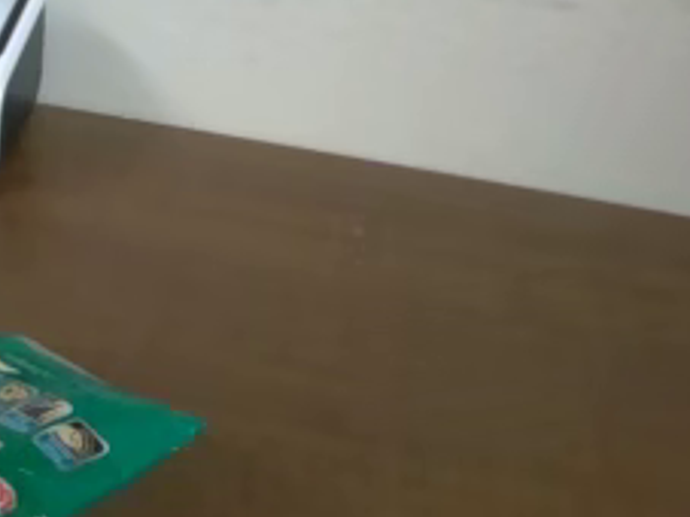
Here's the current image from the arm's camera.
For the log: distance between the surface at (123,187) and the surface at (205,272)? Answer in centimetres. 9.8 centimetres
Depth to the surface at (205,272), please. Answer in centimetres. 49.1 centimetres
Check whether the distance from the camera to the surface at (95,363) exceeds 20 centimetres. Yes
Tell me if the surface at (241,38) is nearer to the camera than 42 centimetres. No
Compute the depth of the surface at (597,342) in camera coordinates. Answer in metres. 0.504 metres
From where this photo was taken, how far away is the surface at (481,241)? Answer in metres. 0.576 metres
